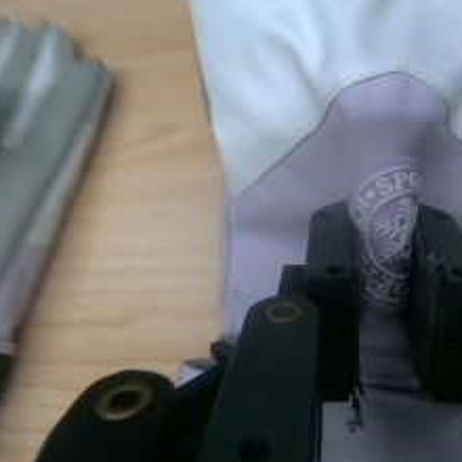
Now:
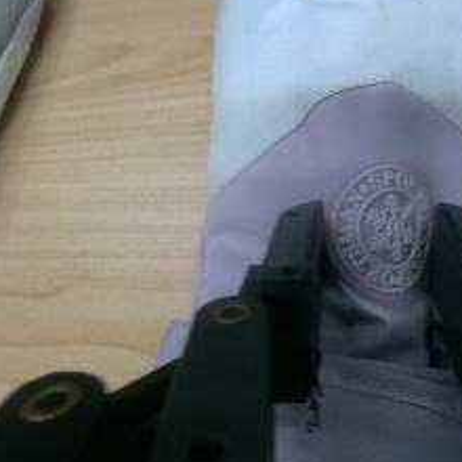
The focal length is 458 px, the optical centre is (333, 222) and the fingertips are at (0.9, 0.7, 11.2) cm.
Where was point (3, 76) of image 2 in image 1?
[78, 151]
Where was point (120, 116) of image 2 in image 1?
[173, 183]
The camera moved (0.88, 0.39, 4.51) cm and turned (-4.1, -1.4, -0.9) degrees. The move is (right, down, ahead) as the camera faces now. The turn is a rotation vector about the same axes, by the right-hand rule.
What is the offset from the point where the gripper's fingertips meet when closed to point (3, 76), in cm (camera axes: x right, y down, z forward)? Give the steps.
Same point in image 1: (78, 151)
Lens distortion: small
With the camera's turn undone = (78, 151) rotated by (4.1, 1.4, 0.9) degrees = (90, 114)
Shift in x = 90 − 3 = 87 px
Pixels from centre = 90 − 333 = -243 px
Depth = (focal length × move right − pixels from centre × move ahead) / shift = (458 × 0.88 − (-243) × 4.51) / 87 = (403.04 − (-1095.93)) / 87 = 1498.97 / 87 = 17.2 cm
Right of the camera = (x − centre x) × depth / focal length = (3 − 333) × 17.2 / 458 = -12.4 cm
Down from the camera = (y − centre y) × depth / focal length = (76 − 222) × 17.2 / 458 = -5.5 cm
From the fingertips = (right, down, depth) − fingertips = (-12.4, -5.5, 17.2) − (0.9, 0.7, 11.2) = (-13.3, -6.2, 6.0) cm
Between the fingers? no
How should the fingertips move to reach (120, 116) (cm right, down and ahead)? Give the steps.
Same point in image 1: (173, 183)
Lens distortion: small
With the camera's turn undone = (173, 183) rotated by (4.1, 1.4, 0.9) degrees = (185, 148)
Shift in x = 185 − 120 = 65 px
Pixels from centre = 185 − 333 = -148 px
Depth = (focal length × move right − pixels from centre × move ahead) / shift = (458 × 0.88 − (-148) × 4.51) / 65 = (403.04 − (-667.48)) / 65 = 1070.52 / 65 = 16.5 cm
Right of the camera = (x − centre x) × depth / focal length = (120 − 333) × 16.5 / 458 = -7.7 cm
Down from the camera = (y − centre y) × depth / focal length = (116 − 222) × 16.5 / 458 = -3.8 cm
From the fingertips = (right, down, depth) − fingertips = (-7.7, -3.8, 16.5) − (0.9, 0.7, 11.2) = (-8.6, -4.5, 5.3) cm
Between the fingers? no
